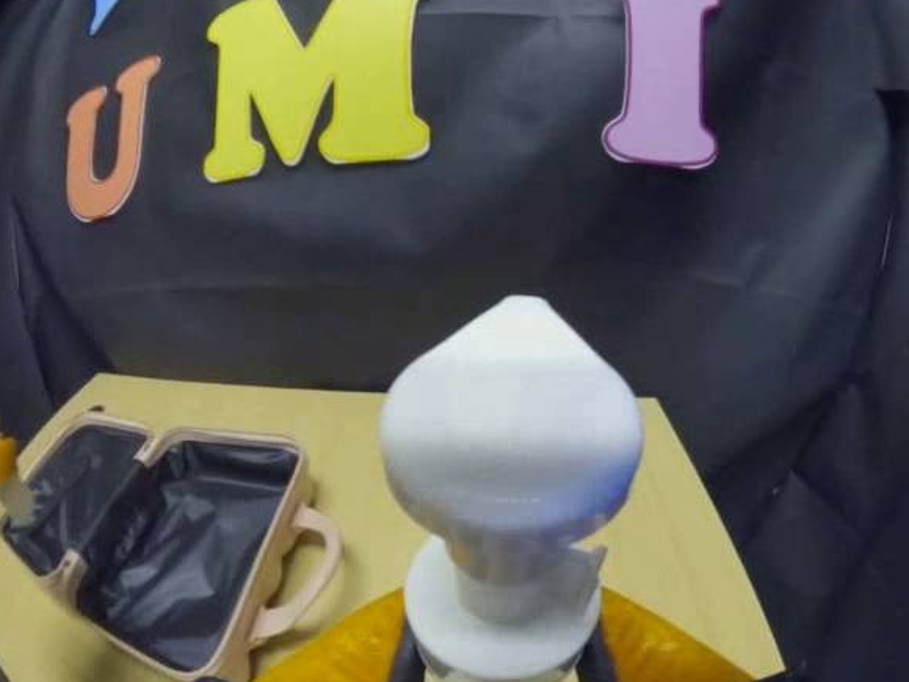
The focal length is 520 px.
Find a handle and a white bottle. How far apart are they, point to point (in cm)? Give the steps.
Handle: pixel (276, 621), depth ≈ 36.4 cm
White bottle: pixel (513, 417), depth ≈ 6.9 cm
Difference in the image plane ≈ 27.1 cm
Depth difference = 36.4 − 6.9 = 29.5 cm
Total distance = √(difference in the image plane² + depth difference²) = √(27.1² + 29.5²) = 40.1 cm
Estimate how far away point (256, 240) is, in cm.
64.4
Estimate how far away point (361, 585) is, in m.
0.448
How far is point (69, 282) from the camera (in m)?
0.660
